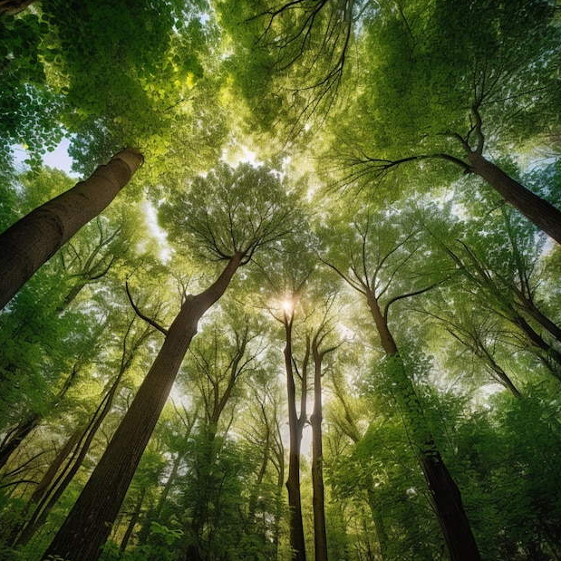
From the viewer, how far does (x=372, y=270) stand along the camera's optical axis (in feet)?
33.5

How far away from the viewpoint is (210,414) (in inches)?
505

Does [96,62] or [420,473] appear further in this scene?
[420,473]

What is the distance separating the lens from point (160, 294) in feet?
41.6

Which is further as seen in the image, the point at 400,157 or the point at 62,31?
the point at 400,157

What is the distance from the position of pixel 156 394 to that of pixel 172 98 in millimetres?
5003

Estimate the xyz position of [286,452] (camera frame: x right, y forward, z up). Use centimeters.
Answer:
(49, 1996, -1353)

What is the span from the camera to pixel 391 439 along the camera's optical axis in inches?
221

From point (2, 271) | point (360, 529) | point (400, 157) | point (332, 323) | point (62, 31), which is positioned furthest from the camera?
point (360, 529)

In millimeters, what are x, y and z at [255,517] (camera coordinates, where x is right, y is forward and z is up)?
(-626, 6255, -5851)

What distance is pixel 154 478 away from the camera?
667 cm

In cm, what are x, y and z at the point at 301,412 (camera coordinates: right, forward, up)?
(74, 909, -473)

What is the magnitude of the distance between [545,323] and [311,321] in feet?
25.2

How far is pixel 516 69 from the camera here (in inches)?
215

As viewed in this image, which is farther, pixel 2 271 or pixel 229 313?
pixel 229 313

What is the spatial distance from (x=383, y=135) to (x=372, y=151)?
60cm

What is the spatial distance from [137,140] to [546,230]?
25.6 ft

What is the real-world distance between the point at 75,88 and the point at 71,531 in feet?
17.3

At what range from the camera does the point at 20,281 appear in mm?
2165

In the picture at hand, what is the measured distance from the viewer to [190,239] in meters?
8.43

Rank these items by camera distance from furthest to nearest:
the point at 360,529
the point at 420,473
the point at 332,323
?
1. the point at 360,529
2. the point at 332,323
3. the point at 420,473

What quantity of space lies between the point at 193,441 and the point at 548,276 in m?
15.3

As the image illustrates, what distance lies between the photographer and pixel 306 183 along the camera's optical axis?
9.05m
